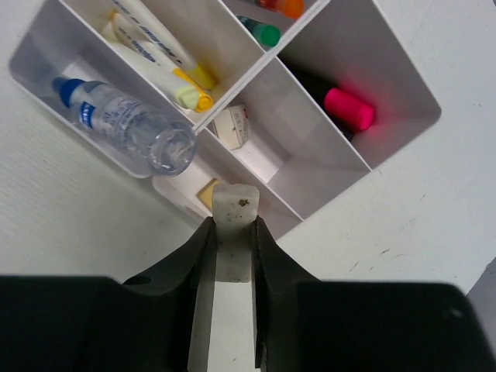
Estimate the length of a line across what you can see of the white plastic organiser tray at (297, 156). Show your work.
Actual size ≈ 22.1 cm
Edge pixels: (59, 118), (437, 118)
Apparent size = 437 − 59 = 378 px
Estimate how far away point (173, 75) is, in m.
0.169
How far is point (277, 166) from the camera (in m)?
0.292
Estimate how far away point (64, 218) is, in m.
0.244
